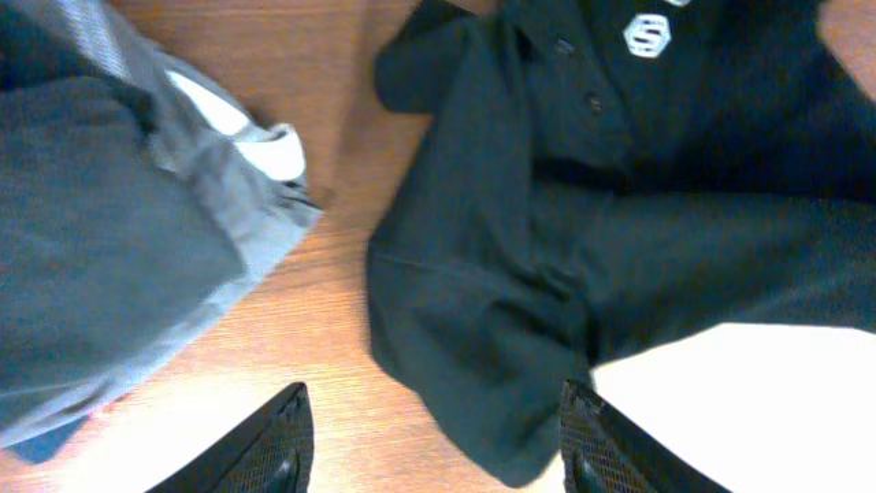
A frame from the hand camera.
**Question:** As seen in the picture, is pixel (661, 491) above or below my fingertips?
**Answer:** below

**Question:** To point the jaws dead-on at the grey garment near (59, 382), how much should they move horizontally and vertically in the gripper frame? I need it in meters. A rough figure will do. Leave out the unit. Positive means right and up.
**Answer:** [-0.15, -0.06]

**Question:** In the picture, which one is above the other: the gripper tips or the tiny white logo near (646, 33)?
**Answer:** the tiny white logo near (646, 33)

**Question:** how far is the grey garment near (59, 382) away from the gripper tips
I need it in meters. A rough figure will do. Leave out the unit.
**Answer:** 0.18

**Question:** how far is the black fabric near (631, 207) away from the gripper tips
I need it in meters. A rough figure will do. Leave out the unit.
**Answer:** 0.22

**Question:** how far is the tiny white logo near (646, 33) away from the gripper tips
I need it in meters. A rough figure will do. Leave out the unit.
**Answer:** 0.29

